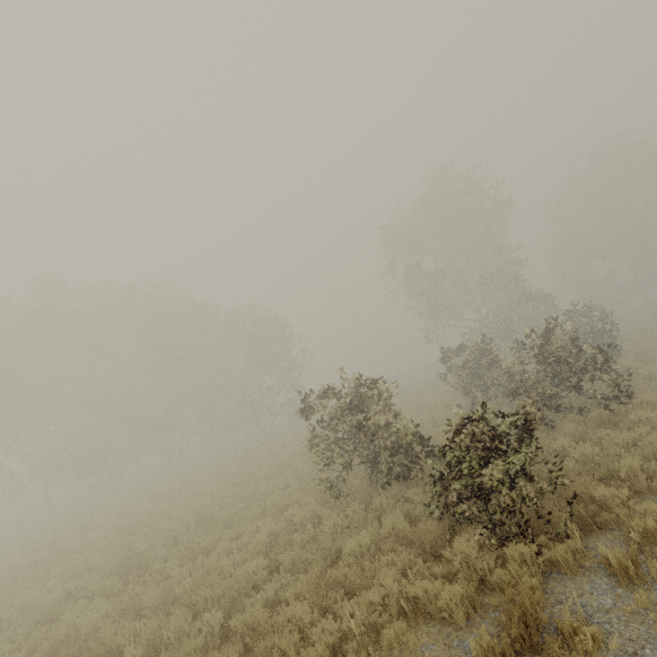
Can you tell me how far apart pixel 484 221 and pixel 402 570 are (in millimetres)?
28177

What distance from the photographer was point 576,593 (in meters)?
5.08

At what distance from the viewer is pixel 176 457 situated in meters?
34.5

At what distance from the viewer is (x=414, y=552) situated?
6883 millimetres

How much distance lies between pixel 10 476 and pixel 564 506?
102ft

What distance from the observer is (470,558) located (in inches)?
242

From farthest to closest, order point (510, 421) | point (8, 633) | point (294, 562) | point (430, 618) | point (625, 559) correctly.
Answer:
point (8, 633), point (294, 562), point (510, 421), point (430, 618), point (625, 559)

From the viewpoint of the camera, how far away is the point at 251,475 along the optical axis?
57.1ft

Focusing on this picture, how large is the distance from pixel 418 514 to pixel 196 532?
711cm

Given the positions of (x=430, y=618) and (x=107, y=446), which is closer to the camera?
(x=430, y=618)

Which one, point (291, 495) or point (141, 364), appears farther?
point (141, 364)

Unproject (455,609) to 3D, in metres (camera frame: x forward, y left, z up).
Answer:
(5.19, -1.76, -3.92)

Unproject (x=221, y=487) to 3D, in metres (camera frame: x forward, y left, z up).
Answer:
(16.53, 4.92, -7.27)

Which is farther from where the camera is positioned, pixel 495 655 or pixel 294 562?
pixel 294 562

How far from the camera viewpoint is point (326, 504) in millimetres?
10620

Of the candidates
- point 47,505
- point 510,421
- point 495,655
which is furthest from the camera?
point 47,505

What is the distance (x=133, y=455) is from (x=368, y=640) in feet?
105

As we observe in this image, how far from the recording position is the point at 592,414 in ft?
36.0

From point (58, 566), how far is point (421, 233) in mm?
31558

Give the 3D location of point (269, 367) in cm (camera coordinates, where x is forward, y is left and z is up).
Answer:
(3221, 537, -351)

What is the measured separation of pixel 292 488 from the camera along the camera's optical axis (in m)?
13.1

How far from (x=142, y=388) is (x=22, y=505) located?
57.3 ft
